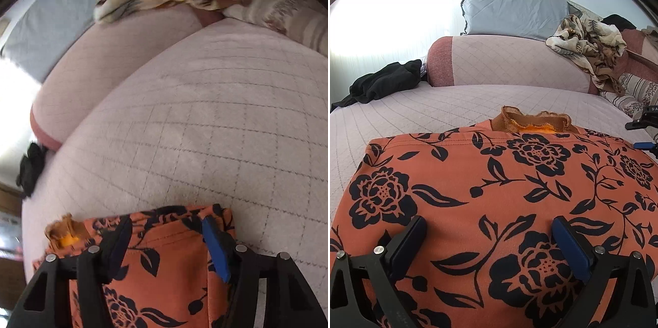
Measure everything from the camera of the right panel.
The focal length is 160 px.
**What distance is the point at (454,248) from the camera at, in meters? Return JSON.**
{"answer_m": 0.084}

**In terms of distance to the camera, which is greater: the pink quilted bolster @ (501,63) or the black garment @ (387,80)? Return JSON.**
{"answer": "pink quilted bolster"}

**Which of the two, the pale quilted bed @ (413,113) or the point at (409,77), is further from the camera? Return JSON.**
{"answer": "point at (409,77)"}

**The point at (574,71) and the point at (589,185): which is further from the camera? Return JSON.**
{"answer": "point at (574,71)"}

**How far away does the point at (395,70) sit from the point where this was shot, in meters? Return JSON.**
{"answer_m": 0.382}

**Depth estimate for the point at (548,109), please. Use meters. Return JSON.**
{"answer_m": 0.328}

